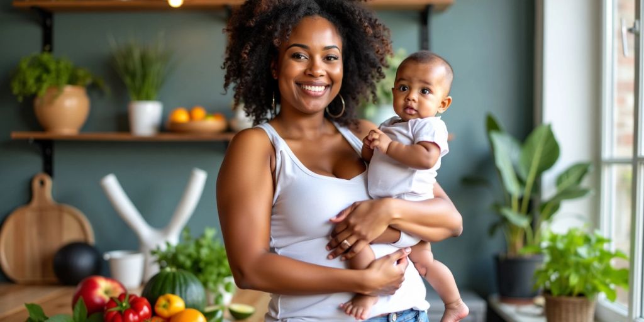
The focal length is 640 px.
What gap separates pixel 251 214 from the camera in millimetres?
1327

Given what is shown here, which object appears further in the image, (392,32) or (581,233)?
(392,32)

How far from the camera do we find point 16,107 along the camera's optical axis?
137 inches

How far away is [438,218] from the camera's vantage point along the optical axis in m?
1.42

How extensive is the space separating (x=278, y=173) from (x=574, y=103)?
2.16 meters

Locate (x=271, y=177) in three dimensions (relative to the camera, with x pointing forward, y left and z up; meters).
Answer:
(1.40, 0.11, -0.03)

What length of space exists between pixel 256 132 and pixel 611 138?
2.12m

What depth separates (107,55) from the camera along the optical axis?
135 inches

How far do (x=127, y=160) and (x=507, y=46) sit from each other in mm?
2089

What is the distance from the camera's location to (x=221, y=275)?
243cm

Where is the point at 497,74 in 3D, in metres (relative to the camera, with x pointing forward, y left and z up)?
(3.32, -0.91, 0.45)

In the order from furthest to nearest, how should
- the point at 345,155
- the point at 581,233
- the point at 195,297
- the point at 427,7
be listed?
1. the point at 427,7
2. the point at 581,233
3. the point at 195,297
4. the point at 345,155

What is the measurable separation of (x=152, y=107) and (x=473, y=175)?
169 cm

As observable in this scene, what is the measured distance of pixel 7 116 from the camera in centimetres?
347

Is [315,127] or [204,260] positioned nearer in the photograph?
[315,127]

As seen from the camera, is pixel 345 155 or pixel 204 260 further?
pixel 204 260

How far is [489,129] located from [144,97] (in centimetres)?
174

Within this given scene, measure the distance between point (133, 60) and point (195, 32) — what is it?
36 centimetres

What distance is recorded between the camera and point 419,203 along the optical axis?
141cm

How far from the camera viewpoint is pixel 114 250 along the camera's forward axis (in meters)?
3.45

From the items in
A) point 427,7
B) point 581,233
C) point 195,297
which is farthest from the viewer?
point 427,7

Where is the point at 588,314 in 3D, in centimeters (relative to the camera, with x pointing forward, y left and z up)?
(249, -103, -59)

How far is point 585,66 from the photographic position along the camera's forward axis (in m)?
3.08
